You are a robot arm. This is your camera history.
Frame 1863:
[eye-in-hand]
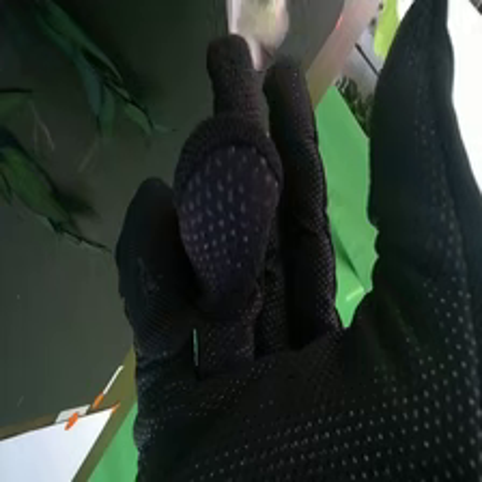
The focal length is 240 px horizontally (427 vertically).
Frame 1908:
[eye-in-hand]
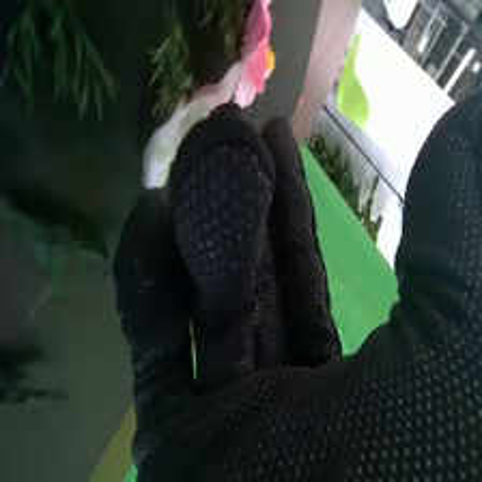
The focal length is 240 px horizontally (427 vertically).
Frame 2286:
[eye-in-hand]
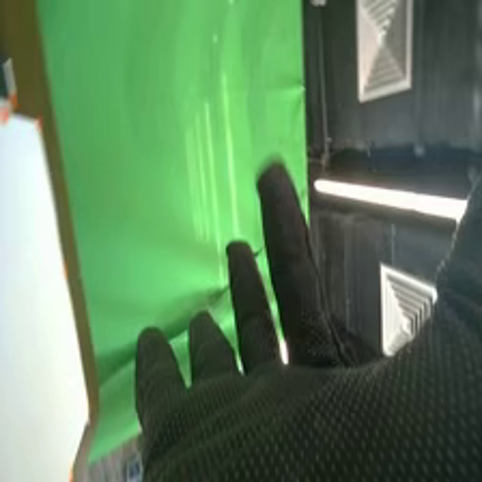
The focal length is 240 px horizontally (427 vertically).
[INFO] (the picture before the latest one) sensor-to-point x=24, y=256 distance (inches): 4
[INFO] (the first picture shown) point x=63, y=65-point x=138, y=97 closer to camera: point x=63, y=65
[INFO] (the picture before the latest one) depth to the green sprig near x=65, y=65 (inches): 4
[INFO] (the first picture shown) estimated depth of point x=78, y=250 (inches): 5
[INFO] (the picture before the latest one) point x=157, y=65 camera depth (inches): 5
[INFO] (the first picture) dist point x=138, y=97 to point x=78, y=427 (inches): 8
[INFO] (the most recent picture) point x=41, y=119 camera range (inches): 15
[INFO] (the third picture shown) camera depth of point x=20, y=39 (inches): 14
